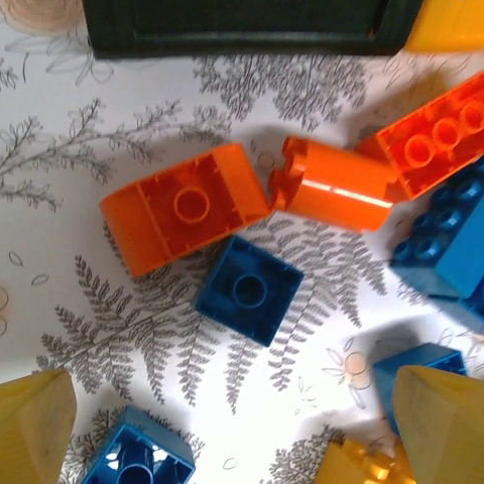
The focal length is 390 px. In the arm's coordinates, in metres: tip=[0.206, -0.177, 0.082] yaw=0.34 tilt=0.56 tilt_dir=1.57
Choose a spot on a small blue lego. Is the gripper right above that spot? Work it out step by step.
Small blue lego: pixel (249, 290)
Spot straight below the gripper: (199, 337)
Offset right in the image ~ 0.017 m
Offset up in the image ~ 0.019 m
Image right, in the arm's axes = (cos(yaw), sin(yaw)) = (cos(0.34), sin(0.34)) = (0.943, 0.333)
Image up, in the arm's axes = (-sin(yaw), cos(yaw)) = (-0.333, 0.943)
Move = offset right * image right + offset up * image up = 0.017 * (0.943, 0.333) + 0.019 * (-0.333, 0.943) = (0.010, 0.024) m
Goal = tip + move = (0.206, -0.177) + (0.010, 0.024) = (0.216, -0.153) m
Distance to move = sqrt(0.010**2 + 0.024**2) = 0.026 m
Lined up (within 0.02 m)? 0.026 >= 0.02, so no
